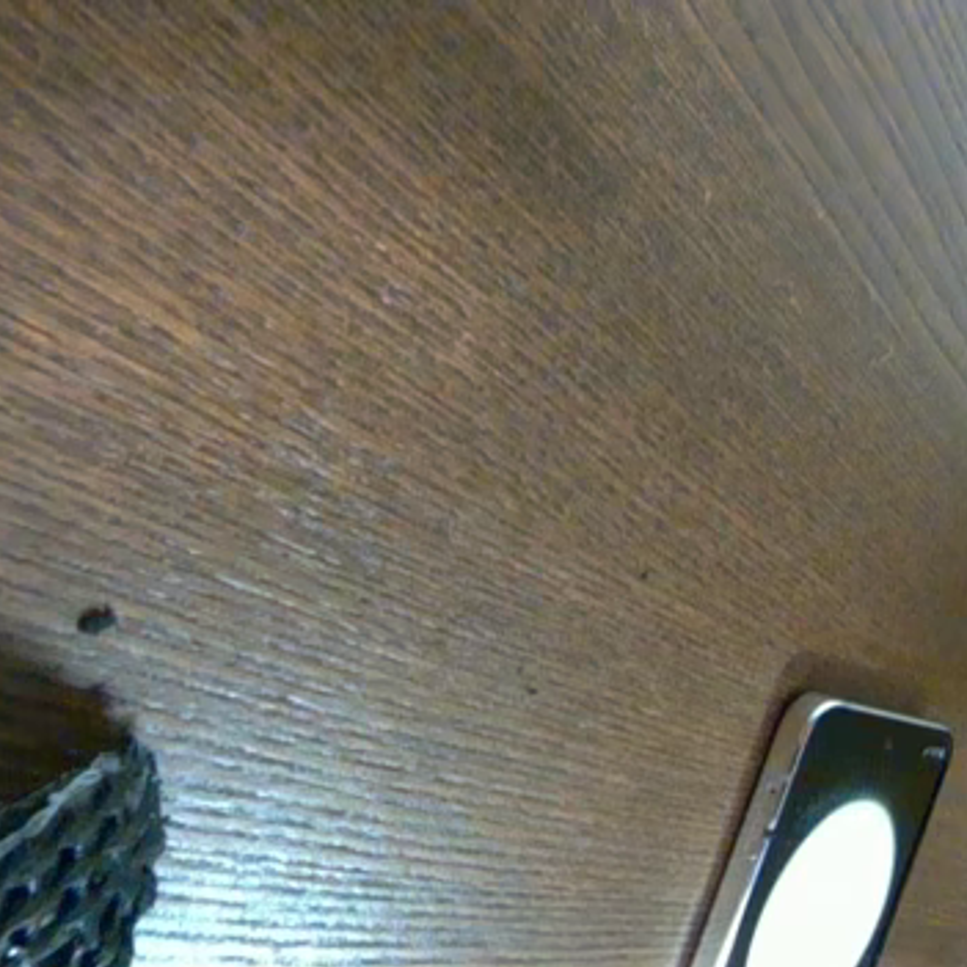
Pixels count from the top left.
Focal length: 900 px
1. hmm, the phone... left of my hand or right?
Right.
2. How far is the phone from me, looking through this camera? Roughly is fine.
0.19 m.
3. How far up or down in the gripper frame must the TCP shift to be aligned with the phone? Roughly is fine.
Down 0.09 m.
